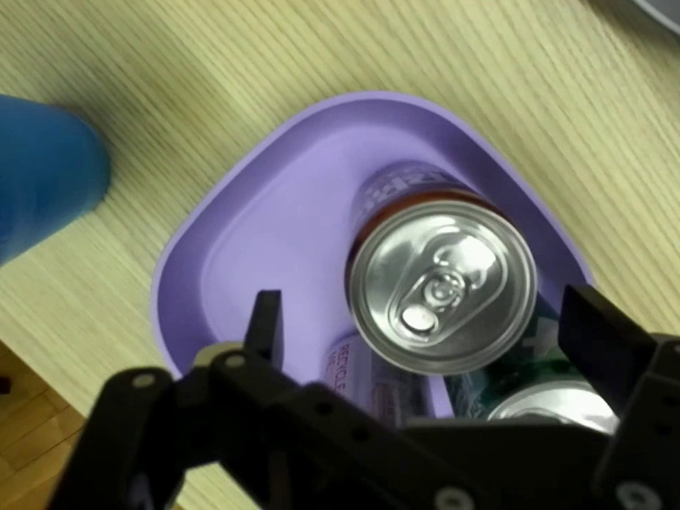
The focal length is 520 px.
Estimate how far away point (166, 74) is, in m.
0.244
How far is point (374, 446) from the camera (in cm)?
7.9
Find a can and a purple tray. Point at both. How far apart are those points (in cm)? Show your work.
Can: pixel (441, 273), depth: about 15.0 cm
Purple tray: pixel (261, 238), depth: about 26.1 cm
Difference in the image plane: about 6.7 cm
Depth difference = 26.1 - 15.0 = 11.1 cm
Straight-line distance = sqrt(difference in the image plane^2 + depth difference^2) = sqrt(6.7^2 + 11.1^2) = 13.0 cm
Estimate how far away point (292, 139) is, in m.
0.229
